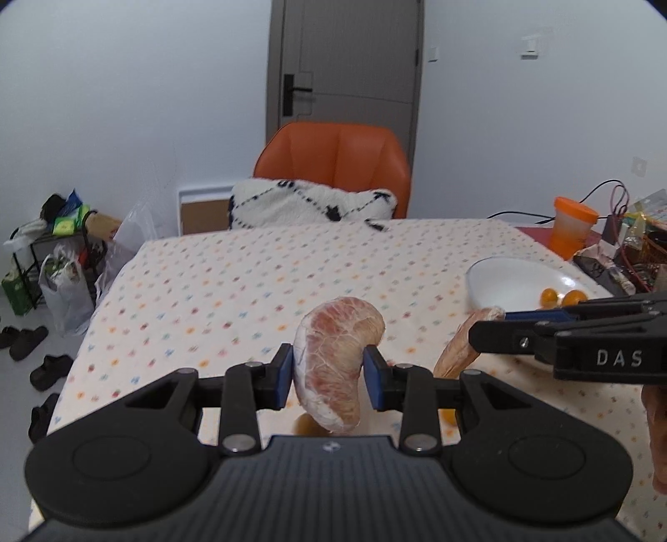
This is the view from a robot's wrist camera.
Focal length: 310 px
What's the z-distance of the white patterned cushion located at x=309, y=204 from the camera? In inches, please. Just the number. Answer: 33.0
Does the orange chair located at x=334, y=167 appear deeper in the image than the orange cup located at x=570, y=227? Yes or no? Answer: Yes.
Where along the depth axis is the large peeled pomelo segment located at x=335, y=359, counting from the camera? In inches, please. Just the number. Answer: 5.8
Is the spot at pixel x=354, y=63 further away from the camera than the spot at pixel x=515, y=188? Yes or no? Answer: Yes.
